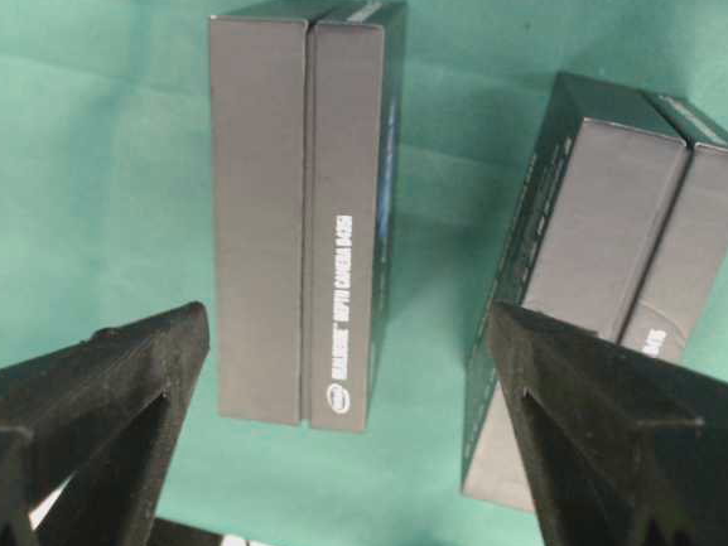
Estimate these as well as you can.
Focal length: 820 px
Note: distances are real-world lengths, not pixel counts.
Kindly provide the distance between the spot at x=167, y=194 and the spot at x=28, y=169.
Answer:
The vector from the spot at x=167, y=194 to the spot at x=28, y=169 has a length of 68 mm.
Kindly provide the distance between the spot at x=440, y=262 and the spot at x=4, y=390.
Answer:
The vector from the spot at x=440, y=262 to the spot at x=4, y=390 has a length of 273 mm.
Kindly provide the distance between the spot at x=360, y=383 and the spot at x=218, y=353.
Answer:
The vector from the spot at x=360, y=383 to the spot at x=218, y=353 has a length of 51 mm.
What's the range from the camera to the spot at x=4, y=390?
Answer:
The camera is separated from the spot at x=4, y=390 by 95 mm.
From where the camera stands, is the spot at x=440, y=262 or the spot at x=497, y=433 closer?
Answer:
Of the spot at x=440, y=262 and the spot at x=497, y=433, nearest the camera position is the spot at x=497, y=433.
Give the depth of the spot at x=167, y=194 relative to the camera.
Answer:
In this image, the depth of the spot at x=167, y=194 is roughly 368 mm.
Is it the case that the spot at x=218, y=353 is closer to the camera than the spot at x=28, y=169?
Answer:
Yes.
